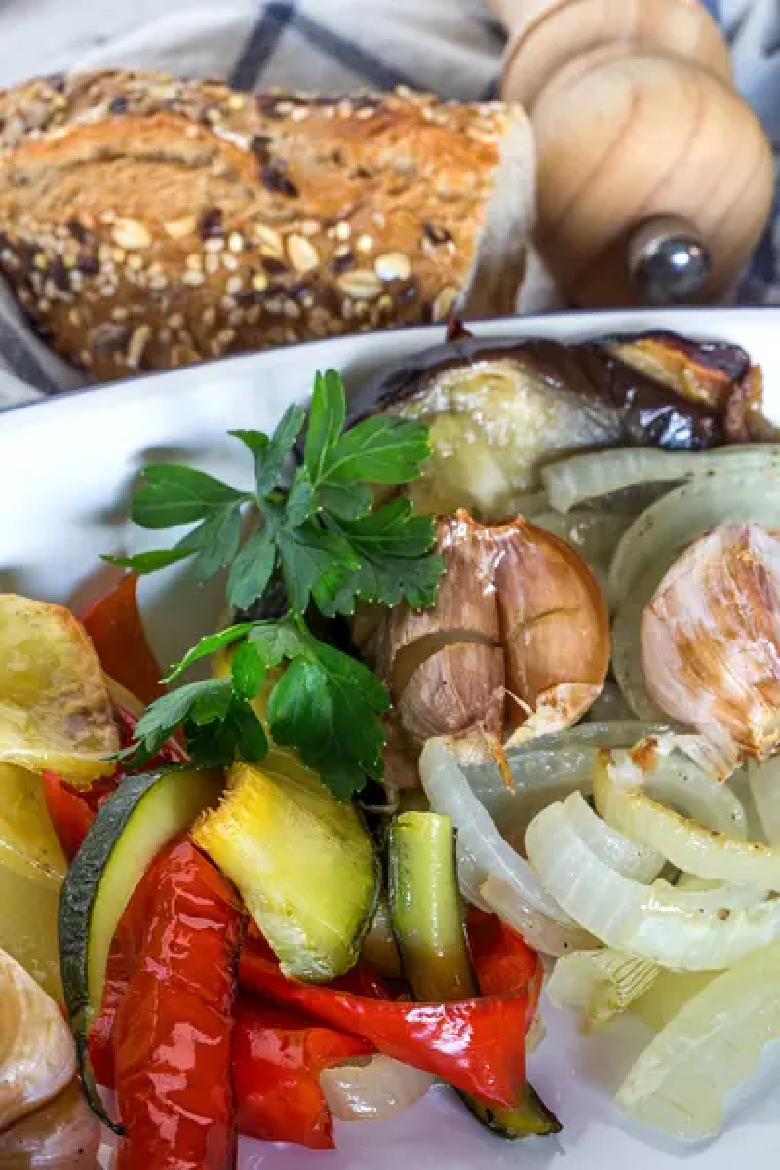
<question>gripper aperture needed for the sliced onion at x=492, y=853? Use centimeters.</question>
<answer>1.1 centimeters.</answer>
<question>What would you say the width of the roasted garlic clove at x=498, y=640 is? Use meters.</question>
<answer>0.048 meters.</answer>
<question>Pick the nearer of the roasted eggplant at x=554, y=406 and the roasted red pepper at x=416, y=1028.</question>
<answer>The roasted red pepper.</answer>
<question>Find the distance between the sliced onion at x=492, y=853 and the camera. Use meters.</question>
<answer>0.353 meters.</answer>
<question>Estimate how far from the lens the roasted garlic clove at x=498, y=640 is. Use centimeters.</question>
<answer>36.3 centimeters.</answer>
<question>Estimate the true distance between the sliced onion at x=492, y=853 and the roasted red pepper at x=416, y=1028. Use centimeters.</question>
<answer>4.1 centimeters.</answer>
